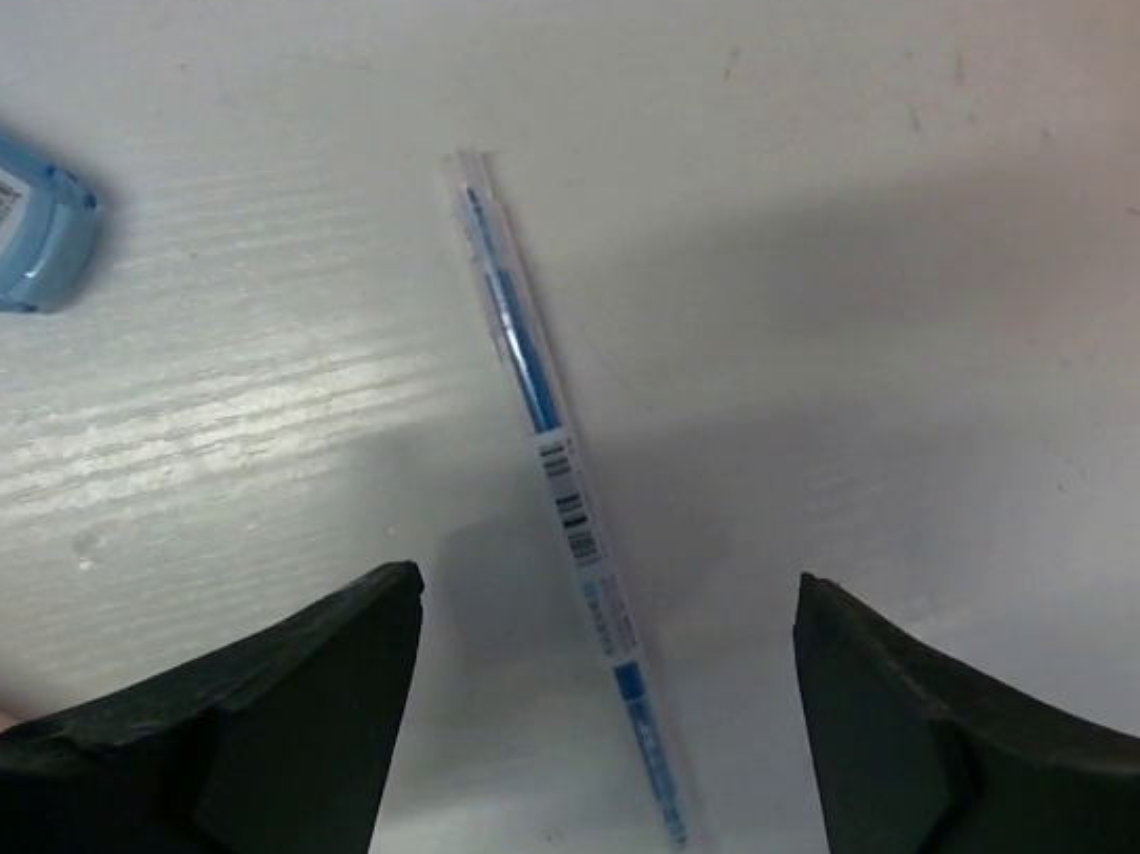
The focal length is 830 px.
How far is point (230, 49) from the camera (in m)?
0.14
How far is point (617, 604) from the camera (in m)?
0.17
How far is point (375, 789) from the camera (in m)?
0.13
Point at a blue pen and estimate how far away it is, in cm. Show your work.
Pixel: (516, 322)
Edges: (458, 152), (687, 838)
Apparent size = √((687 − 458)² + (838 − 152)²) = 723 px
Physical size ≈ 14.5 cm
Distance from the camera = focal length × physical size / apparent size = 830 × 14.5 / 723 = 16.6 cm
